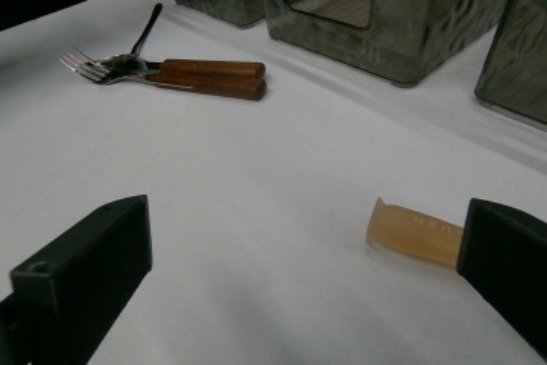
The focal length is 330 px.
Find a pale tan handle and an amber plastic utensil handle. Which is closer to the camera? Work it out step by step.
Pale tan handle: pixel (407, 231), depth ≈ 13.8 cm
Amber plastic utensil handle: pixel (245, 87), depth ≈ 23.5 cm
Compare the depths: 13.8 < 23.5
Closer to the camera: pale tan handle
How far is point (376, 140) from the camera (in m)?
0.191
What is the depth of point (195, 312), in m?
0.140
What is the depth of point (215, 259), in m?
0.156
